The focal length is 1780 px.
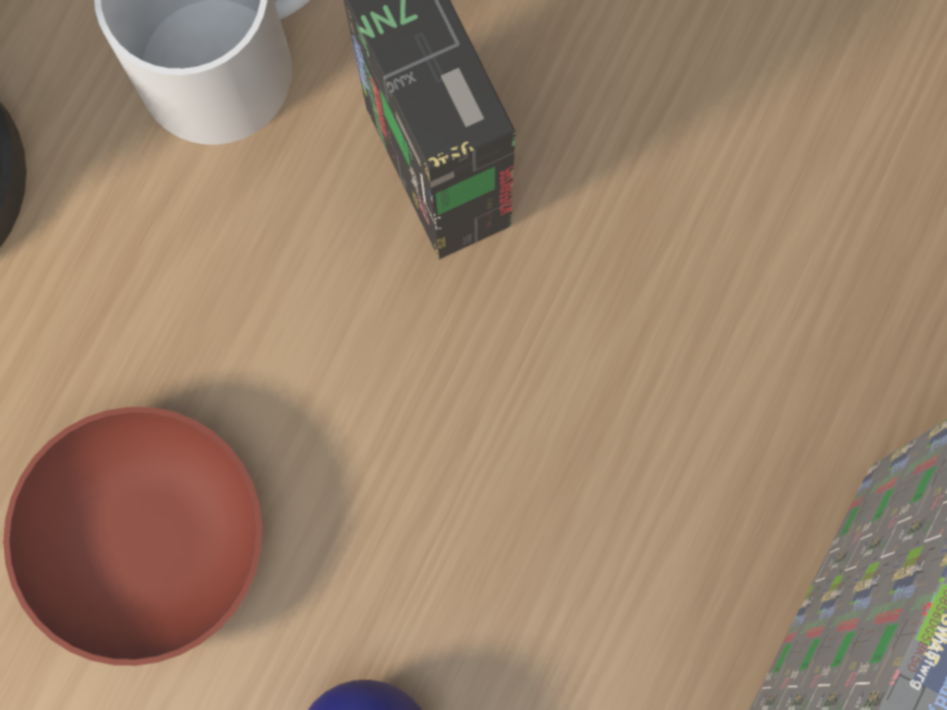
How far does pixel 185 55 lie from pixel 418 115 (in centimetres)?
22.2

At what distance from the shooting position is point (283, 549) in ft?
2.946

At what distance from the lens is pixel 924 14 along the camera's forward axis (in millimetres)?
950

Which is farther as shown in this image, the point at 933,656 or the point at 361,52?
the point at 361,52

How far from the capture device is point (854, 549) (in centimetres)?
81.3

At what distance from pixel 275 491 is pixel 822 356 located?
28.9cm

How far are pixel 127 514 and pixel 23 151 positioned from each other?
0.656 ft

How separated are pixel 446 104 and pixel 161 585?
0.958ft

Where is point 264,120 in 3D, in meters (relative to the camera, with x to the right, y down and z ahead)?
(-0.110, -0.123, 0.935)

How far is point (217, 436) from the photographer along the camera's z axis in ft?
2.862

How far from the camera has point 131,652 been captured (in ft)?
2.839

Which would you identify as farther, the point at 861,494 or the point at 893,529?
the point at 861,494

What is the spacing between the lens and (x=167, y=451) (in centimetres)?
89.7

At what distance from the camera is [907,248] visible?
0.925 m

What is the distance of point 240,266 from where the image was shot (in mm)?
926

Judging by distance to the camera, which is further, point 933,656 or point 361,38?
point 361,38

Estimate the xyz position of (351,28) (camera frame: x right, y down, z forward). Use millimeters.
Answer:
(-56, -150, 817)
